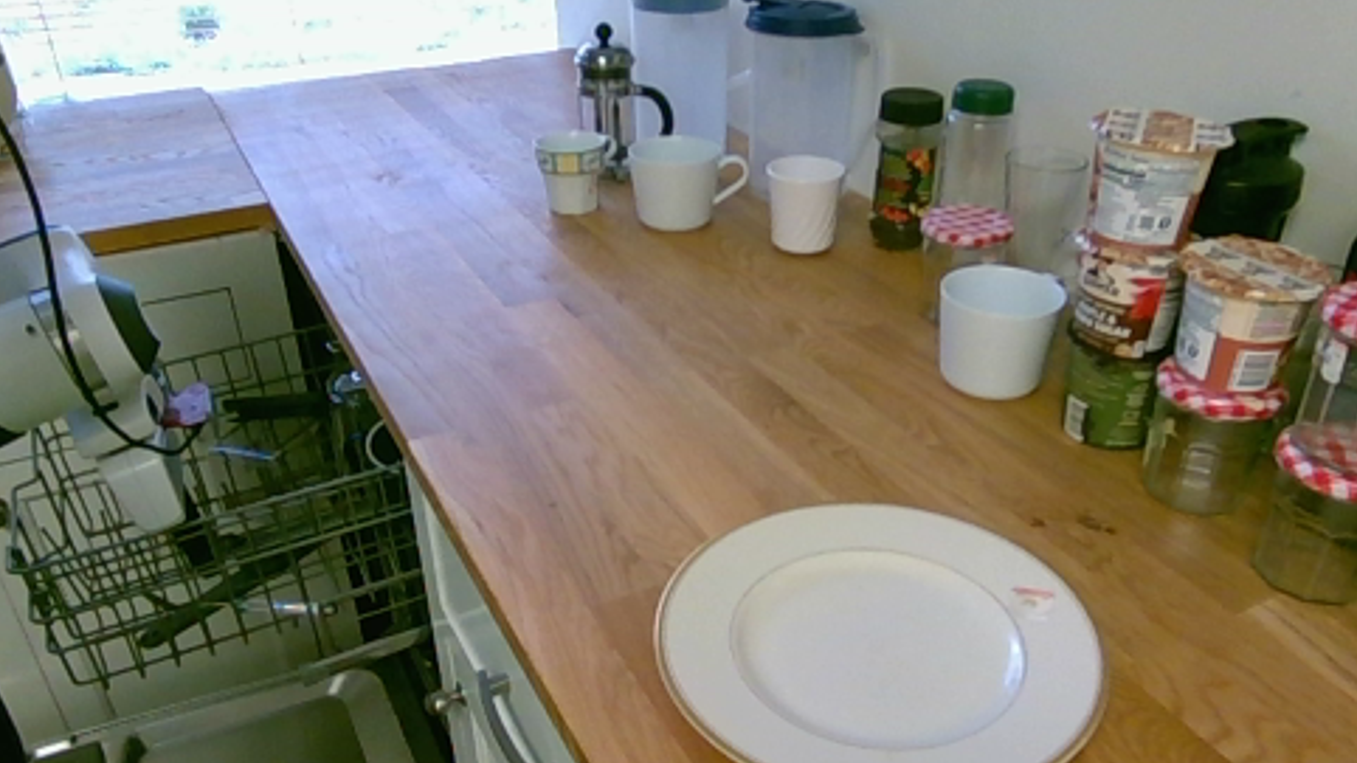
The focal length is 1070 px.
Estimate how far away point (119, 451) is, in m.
0.91
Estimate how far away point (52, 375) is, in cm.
81.4
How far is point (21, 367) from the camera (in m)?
0.80
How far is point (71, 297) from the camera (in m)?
0.83
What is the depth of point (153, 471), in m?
0.92
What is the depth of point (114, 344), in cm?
83.7
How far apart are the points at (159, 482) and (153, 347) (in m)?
0.13
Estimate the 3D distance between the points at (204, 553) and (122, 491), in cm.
14.8
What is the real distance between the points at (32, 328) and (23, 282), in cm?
8.7
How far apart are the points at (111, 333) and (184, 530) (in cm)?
25.3
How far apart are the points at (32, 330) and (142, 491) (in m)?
0.17
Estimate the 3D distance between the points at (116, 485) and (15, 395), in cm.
13.1
